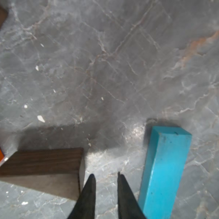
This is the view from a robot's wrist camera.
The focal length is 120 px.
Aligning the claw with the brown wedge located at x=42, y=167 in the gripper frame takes 4.9 centimetres to the left and 1.3 centimetres up.
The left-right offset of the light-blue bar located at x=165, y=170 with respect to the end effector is 4.9 centimetres to the right.
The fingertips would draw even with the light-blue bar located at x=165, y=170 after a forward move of 1.2 centimetres.
